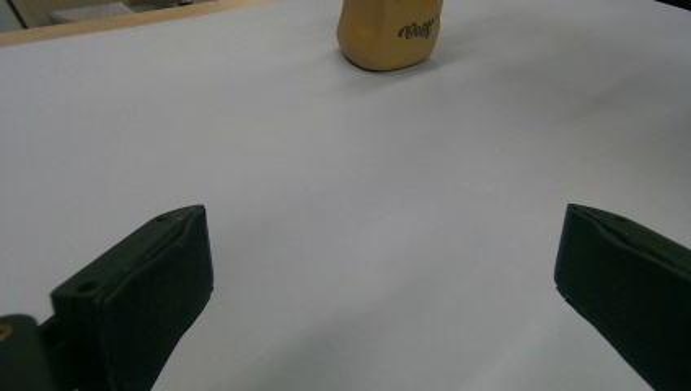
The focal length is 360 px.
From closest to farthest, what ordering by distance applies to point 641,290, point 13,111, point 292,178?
point 641,290 < point 292,178 < point 13,111

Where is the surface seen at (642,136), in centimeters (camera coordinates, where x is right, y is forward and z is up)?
(20.9, 24.7, 4.2)

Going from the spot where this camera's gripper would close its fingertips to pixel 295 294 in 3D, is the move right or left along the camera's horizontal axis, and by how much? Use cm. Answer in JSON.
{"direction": "left", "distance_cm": 3.1}

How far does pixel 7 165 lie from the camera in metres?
0.194

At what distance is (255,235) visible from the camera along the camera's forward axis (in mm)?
171

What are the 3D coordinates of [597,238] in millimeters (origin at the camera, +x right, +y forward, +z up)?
(55, 77, -9)

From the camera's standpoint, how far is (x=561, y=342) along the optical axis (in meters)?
0.141

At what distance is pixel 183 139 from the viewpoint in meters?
0.218

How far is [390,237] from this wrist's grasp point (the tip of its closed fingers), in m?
0.063

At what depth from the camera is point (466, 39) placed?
346mm

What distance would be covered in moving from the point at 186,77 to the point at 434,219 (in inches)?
8.47

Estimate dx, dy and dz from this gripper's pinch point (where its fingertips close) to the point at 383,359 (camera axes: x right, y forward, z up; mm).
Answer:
(5, 20, -54)

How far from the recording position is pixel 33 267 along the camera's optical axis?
0.152 meters

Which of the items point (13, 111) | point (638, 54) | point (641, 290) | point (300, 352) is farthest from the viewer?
point (638, 54)

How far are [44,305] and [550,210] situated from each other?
0.240 m

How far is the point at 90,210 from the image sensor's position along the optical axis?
0.175m

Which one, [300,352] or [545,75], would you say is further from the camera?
[545,75]

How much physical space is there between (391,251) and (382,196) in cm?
3.6

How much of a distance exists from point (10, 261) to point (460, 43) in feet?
1.189

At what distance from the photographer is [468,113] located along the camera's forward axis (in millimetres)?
255

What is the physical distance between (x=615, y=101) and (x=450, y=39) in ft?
0.496

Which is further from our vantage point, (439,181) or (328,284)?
(439,181)

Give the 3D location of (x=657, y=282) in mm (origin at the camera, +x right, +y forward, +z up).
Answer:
(57, 64, -16)

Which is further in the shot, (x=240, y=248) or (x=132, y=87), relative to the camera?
(x=132, y=87)

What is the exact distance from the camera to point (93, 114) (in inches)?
9.07

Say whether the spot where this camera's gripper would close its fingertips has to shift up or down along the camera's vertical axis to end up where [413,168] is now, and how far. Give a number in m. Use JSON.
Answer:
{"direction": "up", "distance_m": 0.024}

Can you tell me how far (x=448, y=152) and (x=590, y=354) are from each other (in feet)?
0.418
